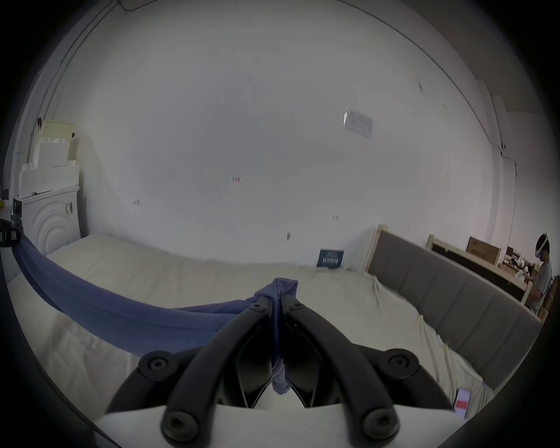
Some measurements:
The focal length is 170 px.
Operator: What's the depth to the spot at (313, 118)?
Options: 152.6 cm | 83.0 cm
Robot: 83.0 cm
Operator: Is the gap between the camera and the spot at (255, 144) smaller than 100 cm?
Options: No | Yes
Robot: Yes
Operator: How far into the scene is the spot at (227, 209), counting from the camera?
Options: 51.3 cm | 88.4 cm | 152.4 cm | 262.6 cm
Robot: 88.4 cm
Operator: checking depth order, the spot at (392, 158) or the spot at (161, 119) nearer the camera?
Options: the spot at (392, 158) | the spot at (161, 119)
Robot: the spot at (161, 119)
Operator: How far is the spot at (319, 311) from me, looking through this camera?
Options: 58.6 cm | 39.1 cm | 26.0 cm | 17.3 cm
Robot: 58.6 cm
Operator: Distance of the spot at (380, 136) from the lens?
Options: 90.9 cm | 271.7 cm | 157.2 cm | 469.8 cm
Robot: 90.9 cm
Operator: how far is the spot at (227, 209) from the spot at (380, 136) in real life
Options: 111.8 cm | 68.1 cm
Robot: 111.8 cm
